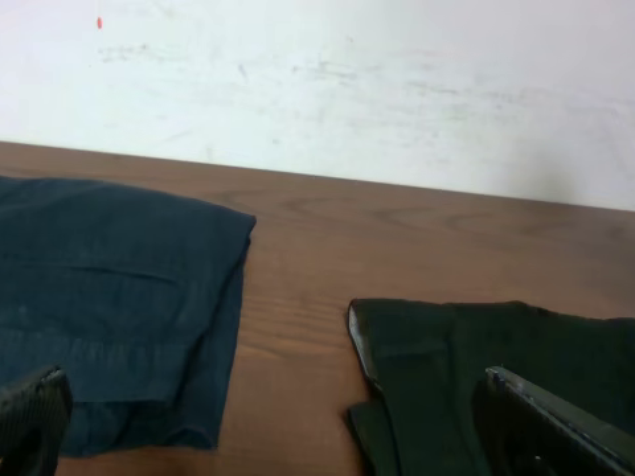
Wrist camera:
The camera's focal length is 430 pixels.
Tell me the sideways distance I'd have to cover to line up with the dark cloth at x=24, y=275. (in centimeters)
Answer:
17.3 to the left
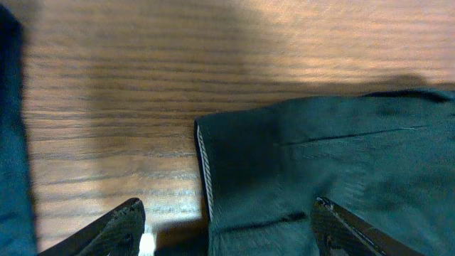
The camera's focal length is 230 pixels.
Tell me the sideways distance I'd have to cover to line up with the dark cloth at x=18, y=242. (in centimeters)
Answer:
10.3 to the left
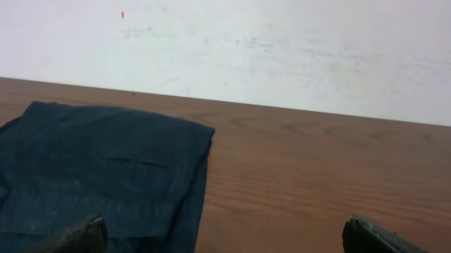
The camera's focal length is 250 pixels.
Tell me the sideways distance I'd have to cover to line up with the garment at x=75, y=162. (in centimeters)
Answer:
17.7 to the left
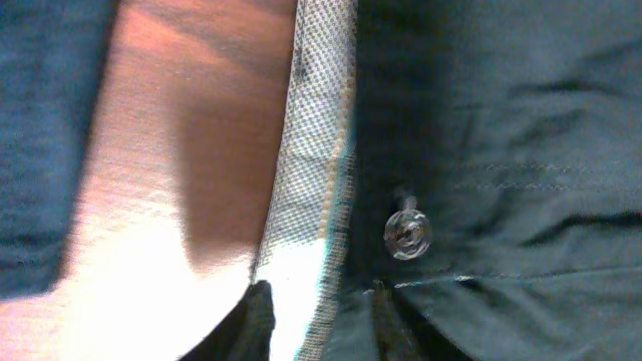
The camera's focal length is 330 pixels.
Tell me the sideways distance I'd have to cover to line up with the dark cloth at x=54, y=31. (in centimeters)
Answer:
6.9 to the left
